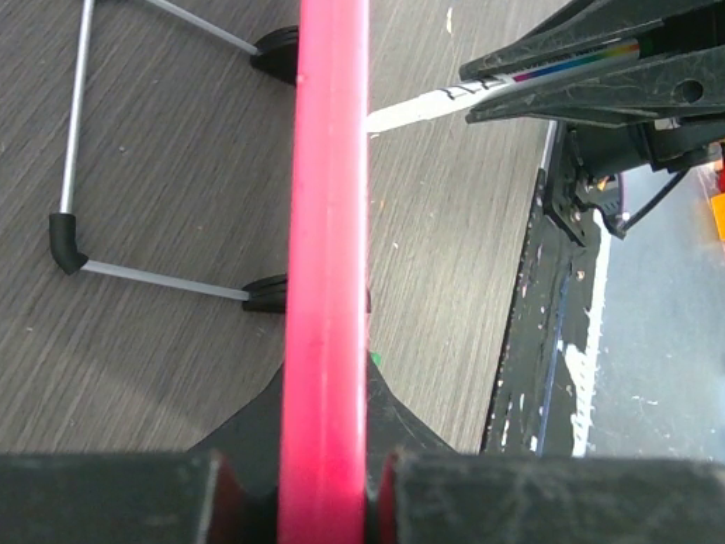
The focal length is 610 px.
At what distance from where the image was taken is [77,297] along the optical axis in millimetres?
259

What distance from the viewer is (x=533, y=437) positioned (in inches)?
18.66

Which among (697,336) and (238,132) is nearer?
(238,132)

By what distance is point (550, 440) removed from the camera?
488 mm

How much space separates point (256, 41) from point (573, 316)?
366mm

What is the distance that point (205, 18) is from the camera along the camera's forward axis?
0.34 m

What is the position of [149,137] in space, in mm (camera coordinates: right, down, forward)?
(-107, -67, 300)

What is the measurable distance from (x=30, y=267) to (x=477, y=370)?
1.006ft

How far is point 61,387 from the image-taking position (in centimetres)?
24.7

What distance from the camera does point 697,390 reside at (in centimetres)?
73.2

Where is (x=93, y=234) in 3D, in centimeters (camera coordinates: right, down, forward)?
(-12.2, -1.7, 27.0)

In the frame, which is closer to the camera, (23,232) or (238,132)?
(23,232)

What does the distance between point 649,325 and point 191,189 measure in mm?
549

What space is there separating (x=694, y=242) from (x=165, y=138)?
0.76 metres

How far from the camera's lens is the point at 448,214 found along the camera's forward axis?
1.514 feet

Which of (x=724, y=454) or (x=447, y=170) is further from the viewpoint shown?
(x=724, y=454)

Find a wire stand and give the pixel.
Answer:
(70, 127)

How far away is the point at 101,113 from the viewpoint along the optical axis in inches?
11.23
